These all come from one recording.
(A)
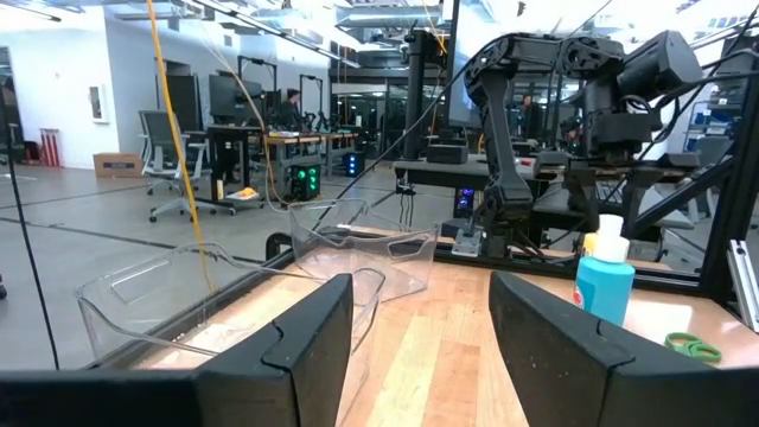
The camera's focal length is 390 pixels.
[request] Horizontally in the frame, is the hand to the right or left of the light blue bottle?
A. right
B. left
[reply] B
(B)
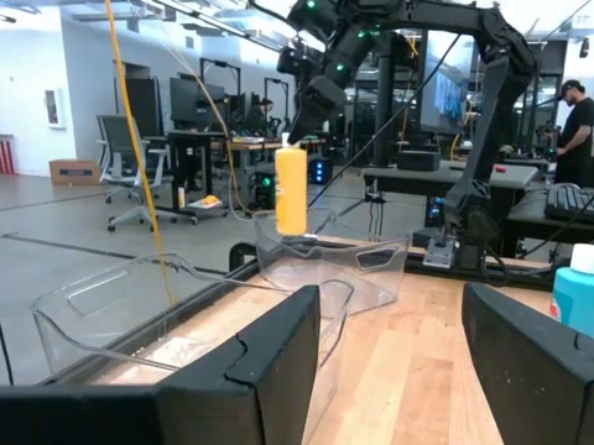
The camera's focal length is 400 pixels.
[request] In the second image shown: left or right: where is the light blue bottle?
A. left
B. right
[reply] B
